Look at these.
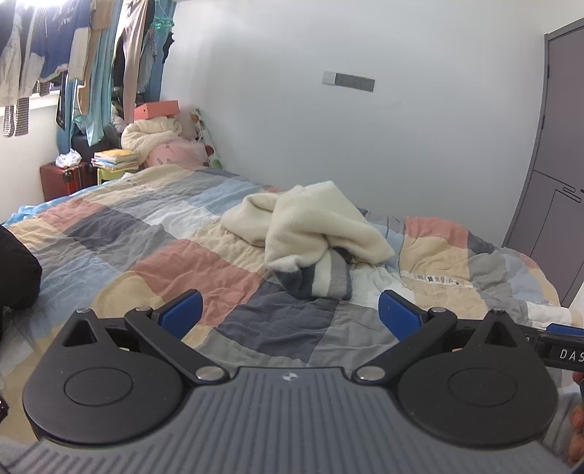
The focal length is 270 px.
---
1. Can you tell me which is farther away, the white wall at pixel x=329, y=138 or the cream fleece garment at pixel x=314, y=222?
Looks like the white wall.
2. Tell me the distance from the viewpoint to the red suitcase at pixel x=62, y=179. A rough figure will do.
About 1.4 m from the camera.
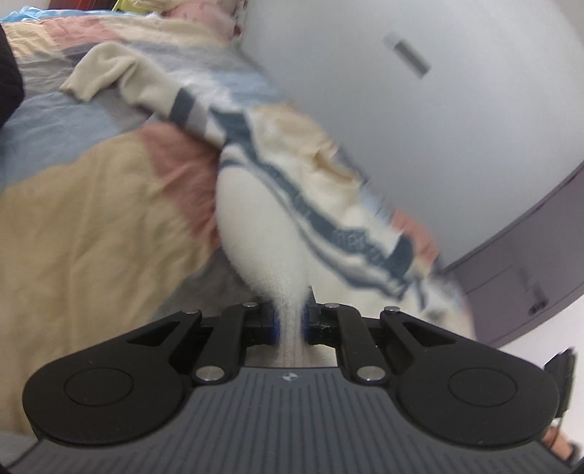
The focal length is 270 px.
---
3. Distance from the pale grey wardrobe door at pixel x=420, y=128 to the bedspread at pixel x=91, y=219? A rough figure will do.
1.8 m or so.
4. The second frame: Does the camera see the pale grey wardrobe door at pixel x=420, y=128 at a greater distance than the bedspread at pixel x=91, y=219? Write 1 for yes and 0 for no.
1
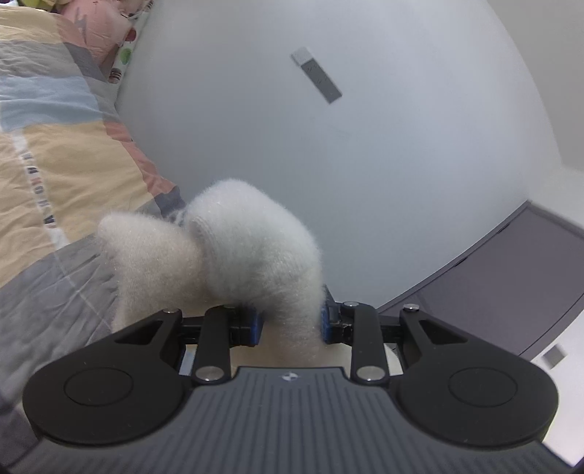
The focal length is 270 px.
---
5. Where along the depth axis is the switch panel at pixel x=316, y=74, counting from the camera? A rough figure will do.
About 1.3 m from the camera.
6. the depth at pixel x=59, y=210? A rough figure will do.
About 0.3 m from the camera.
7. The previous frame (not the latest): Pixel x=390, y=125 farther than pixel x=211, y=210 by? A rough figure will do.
About 1.2 m further away.
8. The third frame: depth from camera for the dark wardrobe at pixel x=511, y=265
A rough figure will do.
1.3 m.
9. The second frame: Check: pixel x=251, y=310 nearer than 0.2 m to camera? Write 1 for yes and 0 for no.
1
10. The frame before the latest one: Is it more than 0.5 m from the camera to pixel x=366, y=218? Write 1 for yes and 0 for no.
1
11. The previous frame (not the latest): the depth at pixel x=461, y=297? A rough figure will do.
Its depth is about 0.9 m.
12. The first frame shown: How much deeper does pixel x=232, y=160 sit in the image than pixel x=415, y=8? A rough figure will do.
Around 0.8 m deeper.
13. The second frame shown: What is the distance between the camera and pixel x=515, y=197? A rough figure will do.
I'd say 1.5 m.
